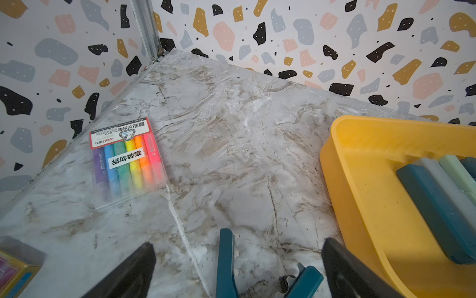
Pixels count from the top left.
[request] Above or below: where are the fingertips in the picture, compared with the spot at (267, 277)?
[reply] above
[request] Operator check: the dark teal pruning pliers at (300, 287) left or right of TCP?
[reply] right
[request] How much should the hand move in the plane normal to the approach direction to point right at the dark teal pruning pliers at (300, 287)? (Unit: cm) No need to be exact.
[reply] 6 right, then 9 down
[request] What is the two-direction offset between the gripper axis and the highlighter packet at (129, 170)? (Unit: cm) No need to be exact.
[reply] 16 left, then 4 down
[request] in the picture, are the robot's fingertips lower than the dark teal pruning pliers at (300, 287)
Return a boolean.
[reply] false
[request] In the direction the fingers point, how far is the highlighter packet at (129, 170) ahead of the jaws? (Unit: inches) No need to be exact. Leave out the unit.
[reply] 6
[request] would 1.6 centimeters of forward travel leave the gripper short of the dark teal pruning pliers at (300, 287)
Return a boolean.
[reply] true
